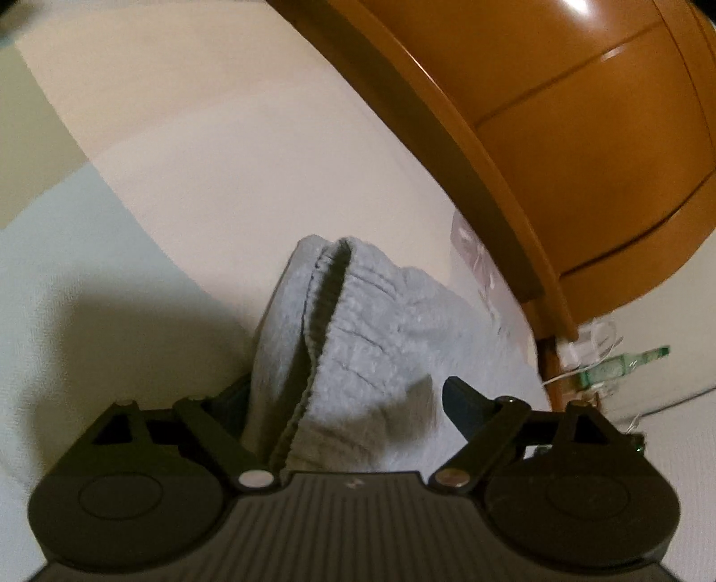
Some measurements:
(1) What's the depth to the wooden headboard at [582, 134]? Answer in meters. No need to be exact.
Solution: 0.31m
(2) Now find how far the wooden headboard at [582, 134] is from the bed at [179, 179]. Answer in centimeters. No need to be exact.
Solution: 44cm
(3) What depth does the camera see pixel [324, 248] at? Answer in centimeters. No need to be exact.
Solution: 19cm
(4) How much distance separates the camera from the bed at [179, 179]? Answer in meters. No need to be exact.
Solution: 0.14m
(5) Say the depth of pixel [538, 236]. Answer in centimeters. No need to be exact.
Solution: 41cm
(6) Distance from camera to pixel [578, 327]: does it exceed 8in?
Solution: Yes
